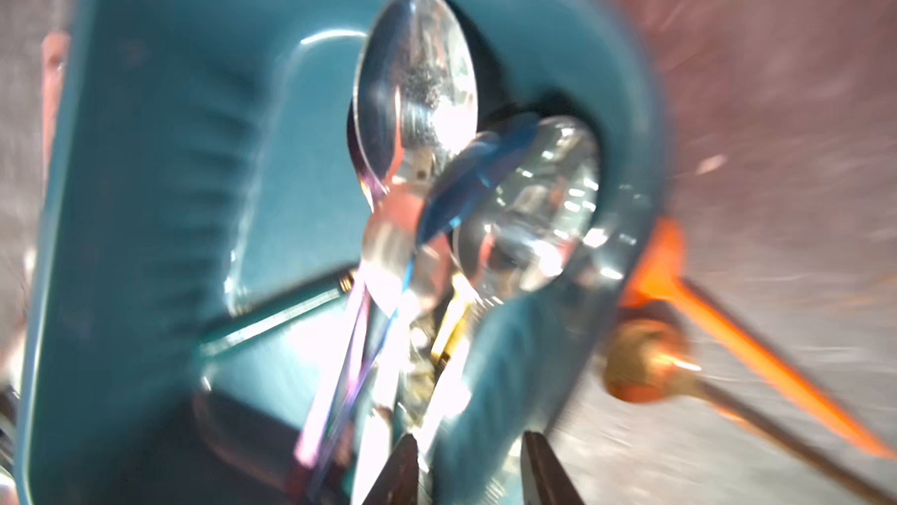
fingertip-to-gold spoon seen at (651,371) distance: 9cm
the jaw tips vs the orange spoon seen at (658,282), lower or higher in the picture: lower
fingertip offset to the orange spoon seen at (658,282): 8cm to the right, 1cm up, 7cm forward
